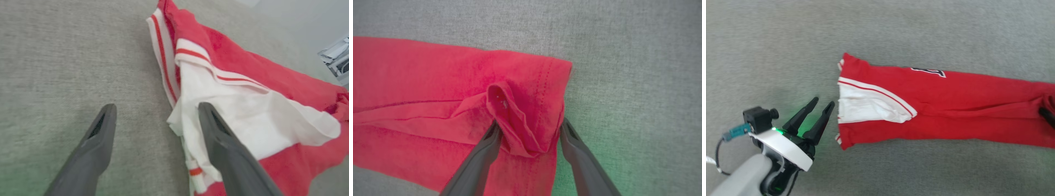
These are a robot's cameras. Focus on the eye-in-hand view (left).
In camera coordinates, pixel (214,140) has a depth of 8.5 cm.
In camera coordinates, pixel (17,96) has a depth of 10.2 cm.
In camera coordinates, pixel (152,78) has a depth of 15.7 cm.
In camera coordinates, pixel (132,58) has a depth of 15.5 cm.
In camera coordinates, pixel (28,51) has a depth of 11.4 cm.
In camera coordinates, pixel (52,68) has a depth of 11.8 cm.
